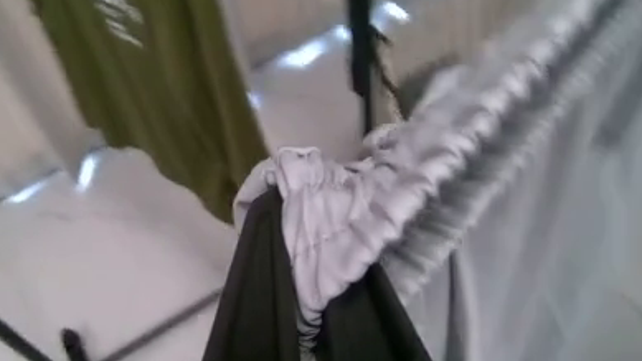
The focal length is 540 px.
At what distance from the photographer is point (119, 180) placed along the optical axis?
1.499 m

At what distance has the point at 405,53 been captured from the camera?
1.143m

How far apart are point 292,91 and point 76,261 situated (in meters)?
0.816

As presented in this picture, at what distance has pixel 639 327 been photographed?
1102 mm

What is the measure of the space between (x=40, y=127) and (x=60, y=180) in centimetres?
22.3

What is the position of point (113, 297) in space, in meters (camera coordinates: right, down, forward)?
(-0.509, 0.287, 1.244)

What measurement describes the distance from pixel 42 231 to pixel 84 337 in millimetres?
387

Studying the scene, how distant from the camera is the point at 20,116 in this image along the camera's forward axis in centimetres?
135.7

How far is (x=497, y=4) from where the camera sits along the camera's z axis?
113.5 centimetres

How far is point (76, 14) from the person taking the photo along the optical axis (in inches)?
25.15

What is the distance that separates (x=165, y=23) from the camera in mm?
586

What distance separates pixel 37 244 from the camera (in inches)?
53.88

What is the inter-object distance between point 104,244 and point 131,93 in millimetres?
776

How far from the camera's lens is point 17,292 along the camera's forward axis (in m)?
1.272

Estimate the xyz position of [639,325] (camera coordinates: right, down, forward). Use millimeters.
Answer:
(608, 283, 1104)

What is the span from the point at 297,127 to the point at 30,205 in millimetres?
815

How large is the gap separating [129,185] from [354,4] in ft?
3.057

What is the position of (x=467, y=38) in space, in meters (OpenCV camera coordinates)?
(0.302, -0.297, 1.203)
